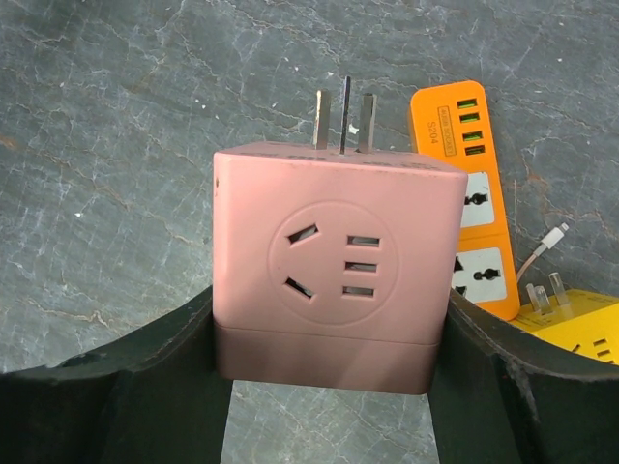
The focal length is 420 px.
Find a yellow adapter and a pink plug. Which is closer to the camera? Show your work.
Yellow adapter: pixel (587, 326), depth ≈ 23.3 cm
Pink plug: pixel (337, 224), depth ≈ 9.6 cm
Depths: 9.6 < 23.3
Closer: pink plug
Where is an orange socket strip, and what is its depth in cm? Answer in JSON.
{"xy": [451, 130], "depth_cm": 27.3}
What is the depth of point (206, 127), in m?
0.322
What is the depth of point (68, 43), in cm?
33.6
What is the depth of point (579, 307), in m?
0.248
